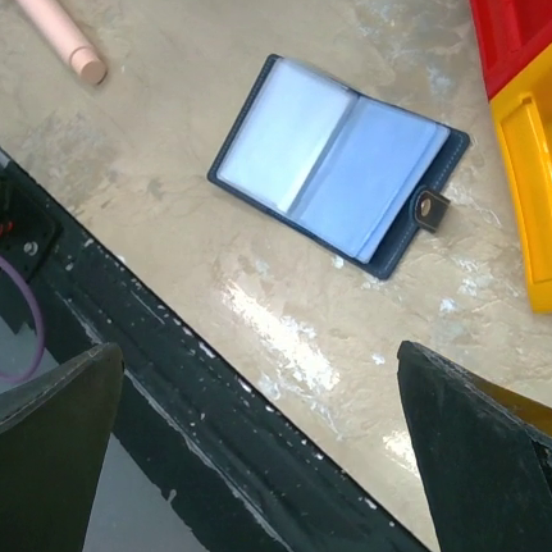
(1) Estimate the straight-line distance from the gripper tips to the pink rod.
Solution: 42.4 centimeters
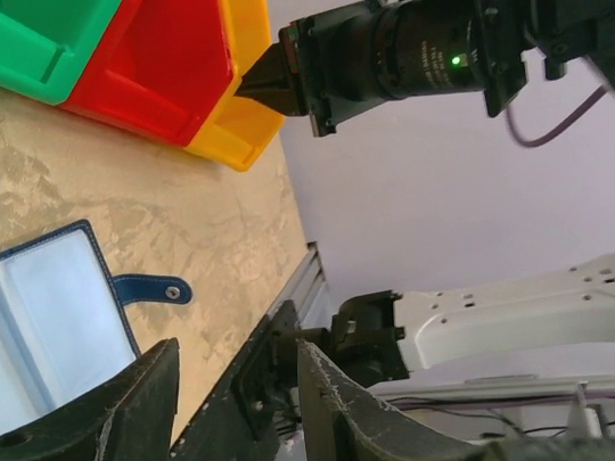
(2) Estimate the straight-line distance from the gripper tips to the yellow bin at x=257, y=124.
Solution: 33.6 centimeters
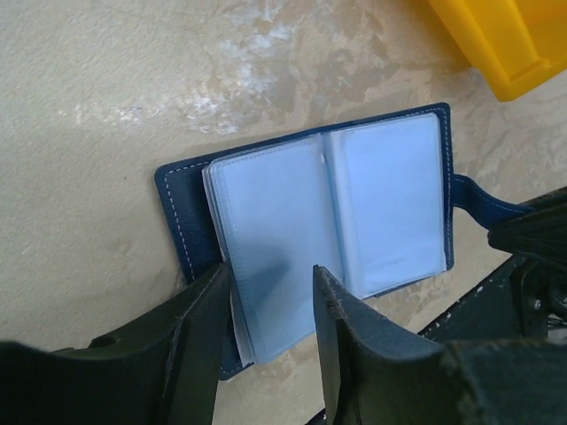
(3) Estimate the straight-line distance from the gripper tips to the yellow bin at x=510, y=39.
Solution: 18.3 centimeters
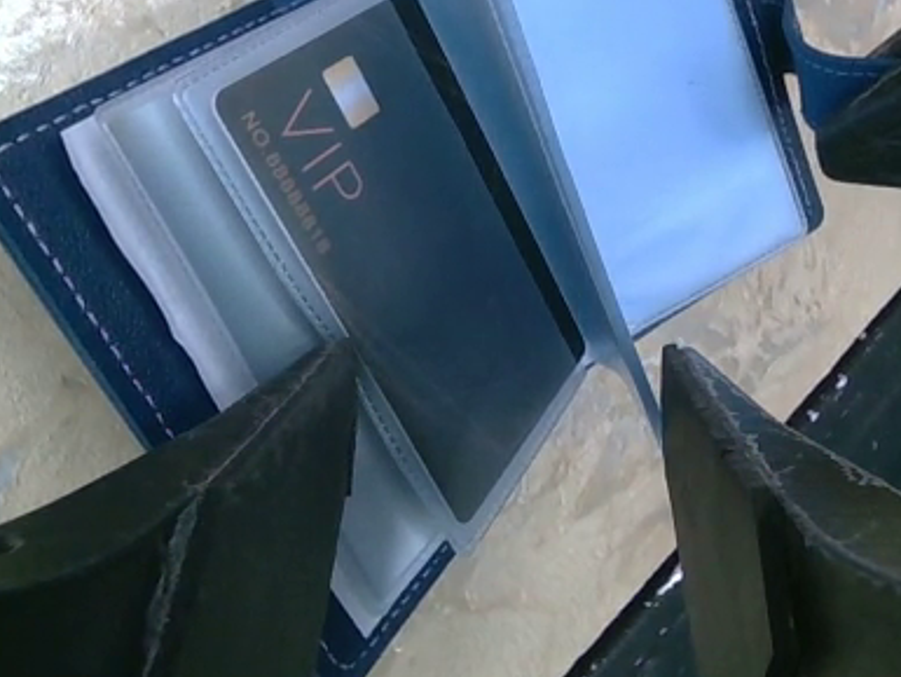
(4) Estimate the straight-line distance from the gripper tips to the card holder at x=595, y=19.
Solution: 7.2 centimeters
